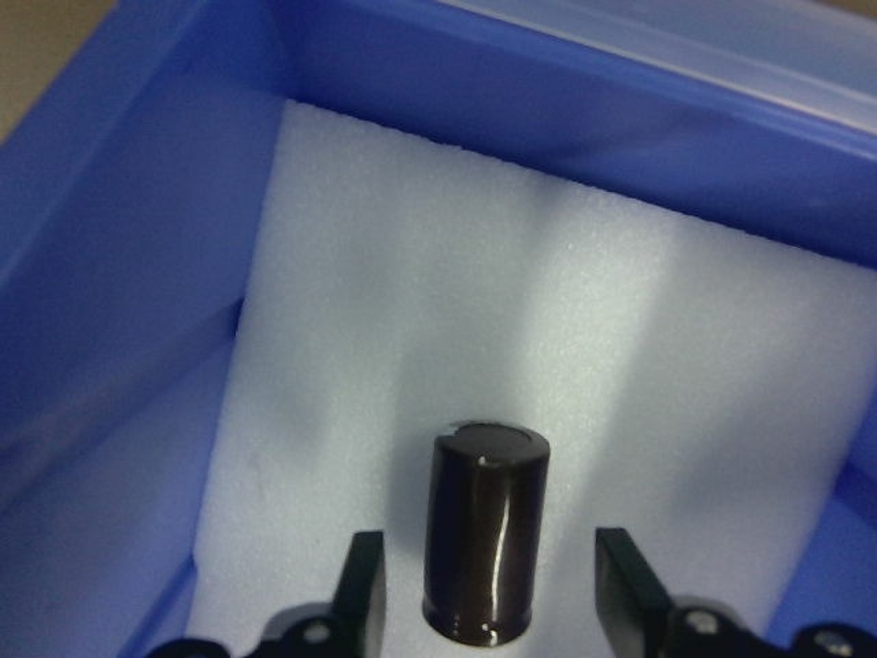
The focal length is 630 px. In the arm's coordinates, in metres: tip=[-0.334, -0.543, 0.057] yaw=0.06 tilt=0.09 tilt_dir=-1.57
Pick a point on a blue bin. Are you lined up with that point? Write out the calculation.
Blue bin: at (134, 170)
Where the gripper would land: (486, 537)
Gap right in the image ≈ -0.062 m
Gap up in the image ≈ 0.095 m
Image right, in the arm's axes = (cos(yaw), sin(yaw)) = (cos(0.06), sin(0.06)) = (0.998, 0.060)
Image up, in the arm's axes = (-sin(yaw), cos(yaw)) = (-0.060, 0.998)
Move = gap right · image right + gap up · image up = -0.062 · (0.998, 0.060) + 0.095 · (-0.060, 0.998) = (-0.068, 0.091) m
Goal = tip + move = (-0.334, -0.543) + (-0.068, 0.091) = (-0.402, -0.452) m
Distance to move = √((-0.068)² + 0.091²) = 0.114 m
Lined up (within 0.02 m)? 0.114 ≥ 0.02, so no
